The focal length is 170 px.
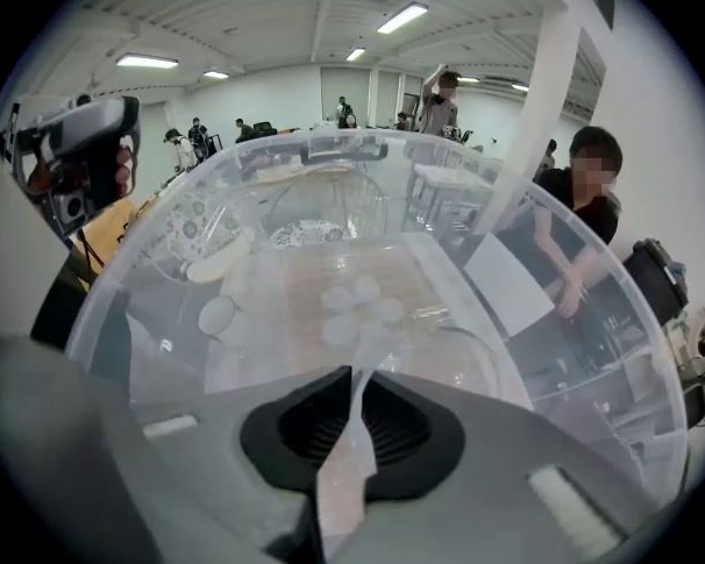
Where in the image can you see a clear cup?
[476,351]

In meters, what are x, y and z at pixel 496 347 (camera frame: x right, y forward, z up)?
(0.337, 0.330, -0.154)

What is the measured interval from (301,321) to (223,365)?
0.608ft

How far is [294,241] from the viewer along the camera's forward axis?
0.483 meters

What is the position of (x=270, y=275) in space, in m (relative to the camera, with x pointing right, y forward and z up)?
(-0.210, 0.429, 0.018)

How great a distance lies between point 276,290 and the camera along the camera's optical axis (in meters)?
0.403

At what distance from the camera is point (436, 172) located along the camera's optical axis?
319 mm

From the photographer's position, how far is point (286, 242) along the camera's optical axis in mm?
480

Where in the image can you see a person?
(578, 209)

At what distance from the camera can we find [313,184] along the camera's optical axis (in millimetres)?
341

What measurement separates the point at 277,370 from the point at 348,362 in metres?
0.134

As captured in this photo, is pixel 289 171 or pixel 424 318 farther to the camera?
pixel 424 318

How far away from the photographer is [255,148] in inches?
9.60

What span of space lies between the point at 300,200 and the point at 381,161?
19.8 cm

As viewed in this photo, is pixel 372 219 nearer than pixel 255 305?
No

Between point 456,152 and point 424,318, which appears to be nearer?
point 456,152

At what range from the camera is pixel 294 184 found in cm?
33.2

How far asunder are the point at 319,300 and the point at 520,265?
1.241 feet

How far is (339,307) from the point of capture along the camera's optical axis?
38.1 centimetres
